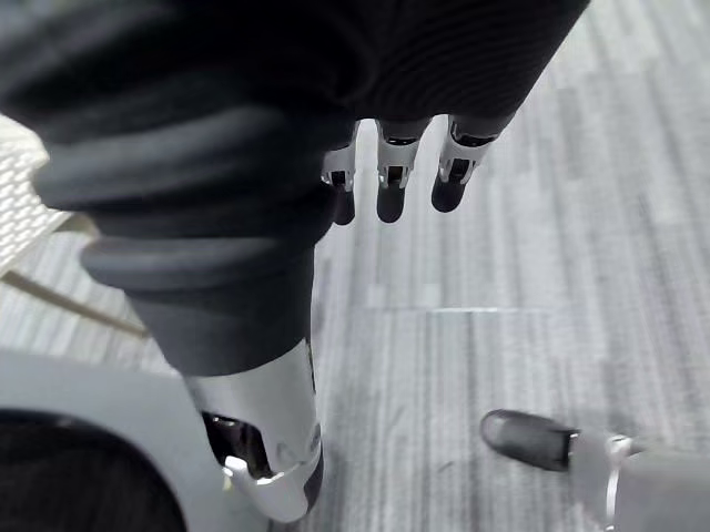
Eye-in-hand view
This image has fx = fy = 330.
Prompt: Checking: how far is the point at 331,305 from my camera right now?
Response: Looks like 69 centimeters.

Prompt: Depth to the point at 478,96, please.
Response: Maybe 8 centimeters.

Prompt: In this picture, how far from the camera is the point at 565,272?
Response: I'd say 57 centimeters.

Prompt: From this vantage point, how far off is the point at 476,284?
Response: Close to 61 centimeters.

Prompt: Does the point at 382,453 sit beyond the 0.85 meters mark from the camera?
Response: No.

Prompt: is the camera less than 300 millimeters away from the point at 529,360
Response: No.

